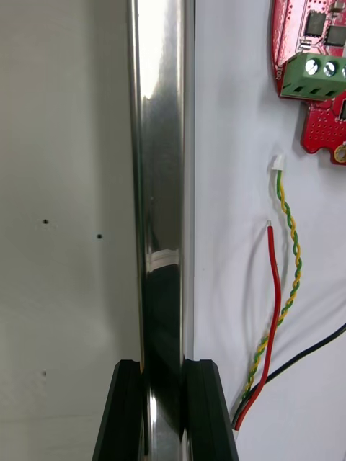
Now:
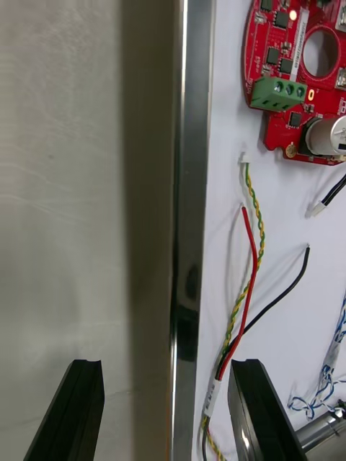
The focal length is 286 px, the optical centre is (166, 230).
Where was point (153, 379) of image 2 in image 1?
out of view
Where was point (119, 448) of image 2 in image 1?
out of view
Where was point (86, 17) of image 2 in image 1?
out of view
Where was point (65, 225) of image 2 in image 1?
out of view
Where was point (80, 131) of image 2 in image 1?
out of view
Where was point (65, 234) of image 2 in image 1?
out of view
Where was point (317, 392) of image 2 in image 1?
out of view
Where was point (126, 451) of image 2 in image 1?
out of view
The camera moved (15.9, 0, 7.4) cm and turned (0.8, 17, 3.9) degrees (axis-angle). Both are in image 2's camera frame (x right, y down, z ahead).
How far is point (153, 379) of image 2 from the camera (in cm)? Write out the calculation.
Match in image 1: out of view, so can't triangulate
Estimated depth ≈ 14.3 cm
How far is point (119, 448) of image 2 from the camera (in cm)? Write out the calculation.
Match in image 1: out of view, so can't triangulate
Estimated depth ≈ 14.6 cm
